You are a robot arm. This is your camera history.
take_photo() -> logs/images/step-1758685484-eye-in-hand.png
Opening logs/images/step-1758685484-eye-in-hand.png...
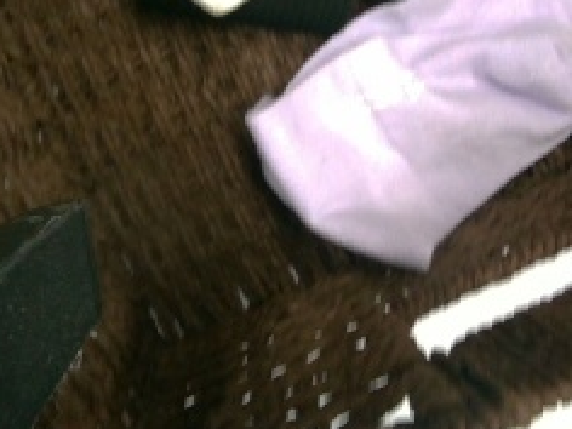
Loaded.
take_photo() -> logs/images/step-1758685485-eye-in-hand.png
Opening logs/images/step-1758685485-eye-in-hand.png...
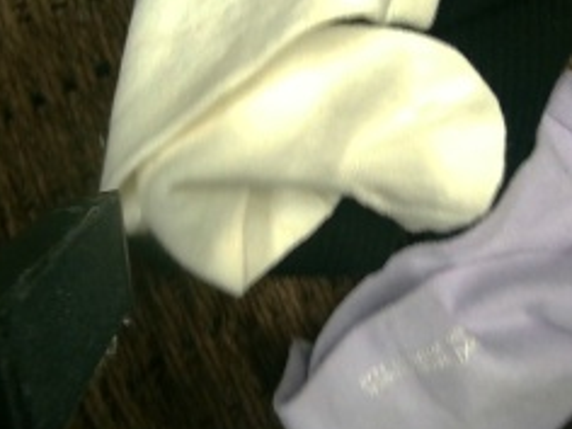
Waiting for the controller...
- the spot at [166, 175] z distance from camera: 12.8 cm
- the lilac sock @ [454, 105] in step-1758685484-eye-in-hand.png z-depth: 19.3 cm
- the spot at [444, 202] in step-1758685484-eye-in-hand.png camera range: 20.4 cm
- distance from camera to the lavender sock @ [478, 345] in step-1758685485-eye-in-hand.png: 17.0 cm
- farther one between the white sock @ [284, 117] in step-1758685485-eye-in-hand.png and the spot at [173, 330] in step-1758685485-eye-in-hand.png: the spot at [173, 330] in step-1758685485-eye-in-hand.png
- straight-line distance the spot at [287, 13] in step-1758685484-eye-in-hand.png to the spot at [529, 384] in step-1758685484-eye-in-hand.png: 14.3 cm
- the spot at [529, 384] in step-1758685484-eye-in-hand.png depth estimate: 11.5 cm
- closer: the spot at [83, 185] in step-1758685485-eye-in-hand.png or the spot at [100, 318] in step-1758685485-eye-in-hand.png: the spot at [100, 318] in step-1758685485-eye-in-hand.png
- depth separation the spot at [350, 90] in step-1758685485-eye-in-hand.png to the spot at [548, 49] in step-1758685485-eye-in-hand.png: 2.6 cm
